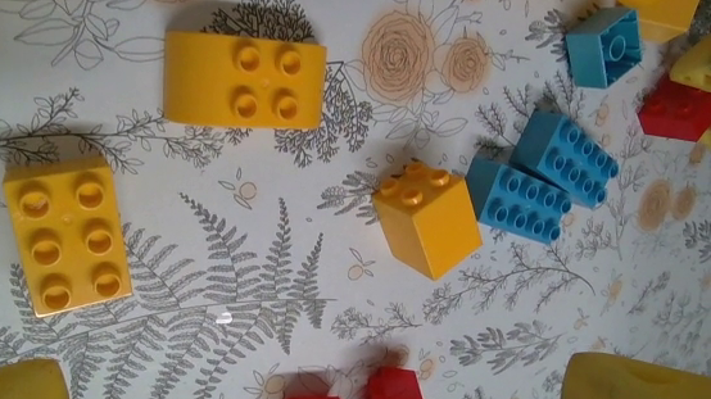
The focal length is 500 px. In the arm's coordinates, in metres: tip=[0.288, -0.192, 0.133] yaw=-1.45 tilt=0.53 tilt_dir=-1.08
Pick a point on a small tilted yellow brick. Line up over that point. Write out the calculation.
Small tilted yellow brick: pixel (429, 218)
Spot straight below the gripper: (163, 215)
Error right in the image ≈ 0.105 m
Error up in the image ≈ -0.011 m
Image right, in the arm's axes = (cos(yaw), sin(yaw)) = (cos(-1.45), sin(-1.45)) = (0.121, -0.993)
Image up, in the arm's axes = (-sin(yaw), cos(yaw)) = (0.993, 0.121)
Move = error right × image right + error up × image up = 0.105 × (0.121, -0.993) + (-0.011) × (0.993, 0.121) = (0.002, -0.106) m
Target = tip + move = (0.288, -0.192) + (0.002, -0.106) = (0.290, -0.298) m
Distance to move = √(0.002² + (-0.106)²) = 0.106 m
Lined up to begin with (within 0.02 m)? 0.106 ≥ 0.02, so no
